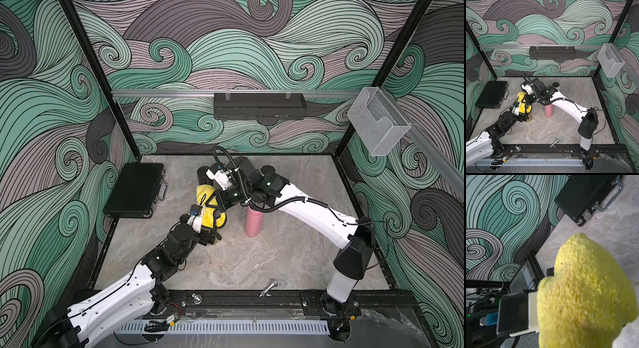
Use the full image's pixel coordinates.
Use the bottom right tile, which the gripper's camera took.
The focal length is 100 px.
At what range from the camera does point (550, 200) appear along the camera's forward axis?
51.0 cm

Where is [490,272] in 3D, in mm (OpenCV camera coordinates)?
(-359, 60, 654)

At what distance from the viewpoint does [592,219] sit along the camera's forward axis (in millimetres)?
393

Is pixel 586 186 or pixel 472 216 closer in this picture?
pixel 586 186

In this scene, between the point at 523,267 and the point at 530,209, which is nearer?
the point at 530,209

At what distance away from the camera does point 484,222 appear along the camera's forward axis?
478 millimetres

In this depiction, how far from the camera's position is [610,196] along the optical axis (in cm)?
35.5

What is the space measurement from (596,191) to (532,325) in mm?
427

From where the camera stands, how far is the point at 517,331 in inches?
3.46

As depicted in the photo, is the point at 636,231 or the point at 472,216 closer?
the point at 636,231

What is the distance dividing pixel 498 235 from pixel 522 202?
19.2 cm

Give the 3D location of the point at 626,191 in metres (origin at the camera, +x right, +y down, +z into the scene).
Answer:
(0.274, -0.243, 0.314)

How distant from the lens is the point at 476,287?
25.61 inches

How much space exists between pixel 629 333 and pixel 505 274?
705 mm

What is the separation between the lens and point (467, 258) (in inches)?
21.76

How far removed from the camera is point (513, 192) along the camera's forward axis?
44.2 cm

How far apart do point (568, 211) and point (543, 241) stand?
0.934ft
